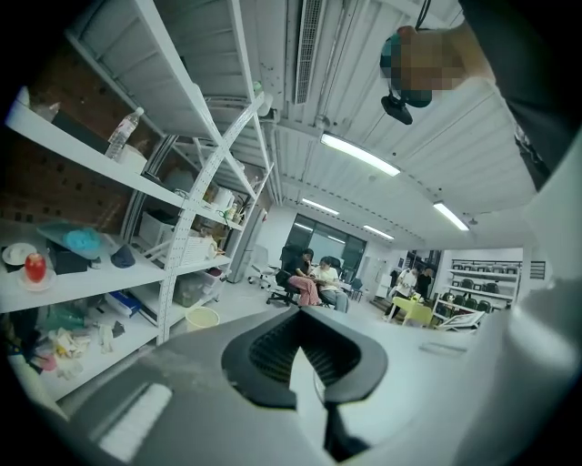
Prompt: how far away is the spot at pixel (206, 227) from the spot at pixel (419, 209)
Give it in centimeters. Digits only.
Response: 409.4

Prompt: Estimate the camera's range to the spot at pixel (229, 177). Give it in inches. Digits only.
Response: 49.4

